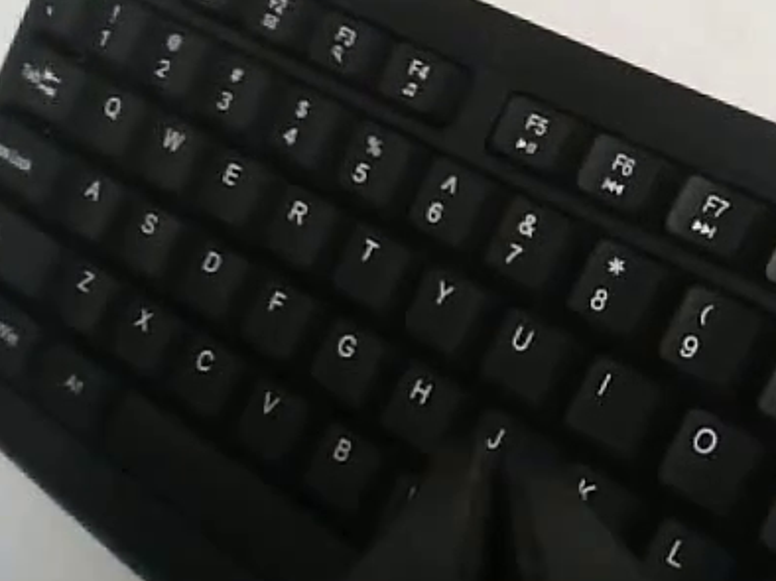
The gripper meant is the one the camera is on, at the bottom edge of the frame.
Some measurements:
Where is the keyboard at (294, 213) left-right relative to the gripper fingers, and how far, in inches? Answer: Left: 1.6 in
In the gripper frame, where vertically is the keyboard compared with the gripper's line of pointing, in inches? Answer: Up: 0.6 in
Where does the space bar sit, left or right, with respect to the gripper? Answer: Left
